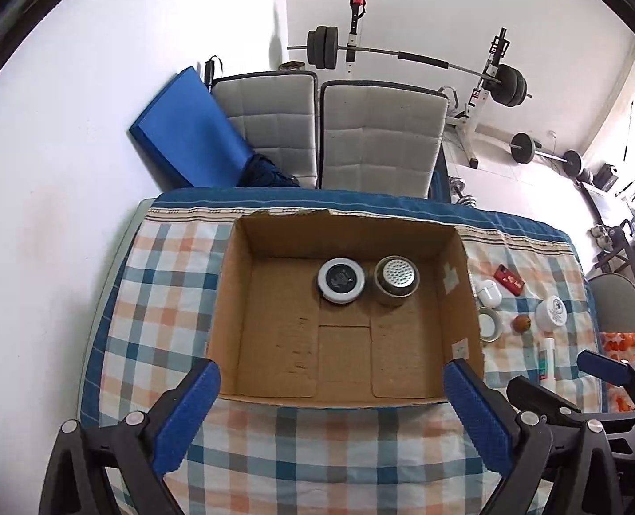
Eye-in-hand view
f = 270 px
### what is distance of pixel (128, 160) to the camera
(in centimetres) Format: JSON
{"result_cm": 52.8}

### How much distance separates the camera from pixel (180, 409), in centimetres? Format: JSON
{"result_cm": 7.3}

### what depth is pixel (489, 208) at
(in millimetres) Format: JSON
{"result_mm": 1495}

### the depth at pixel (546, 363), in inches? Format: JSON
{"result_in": 13.3}

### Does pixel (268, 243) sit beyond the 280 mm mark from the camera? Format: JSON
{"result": true}

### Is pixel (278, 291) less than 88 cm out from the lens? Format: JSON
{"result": true}

